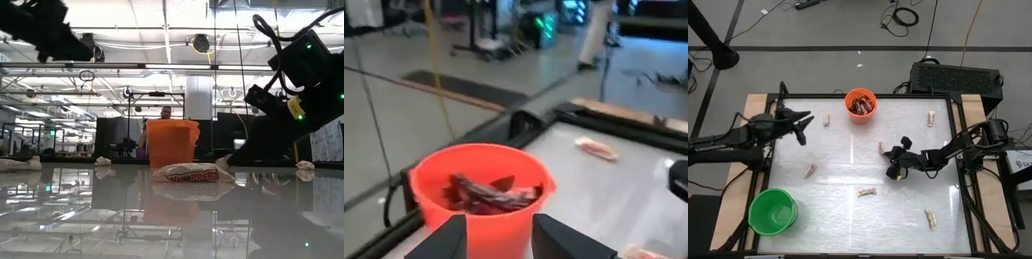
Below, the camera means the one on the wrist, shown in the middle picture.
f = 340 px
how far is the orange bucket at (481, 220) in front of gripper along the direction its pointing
Roughly 19.4 centimeters ahead of the tips.
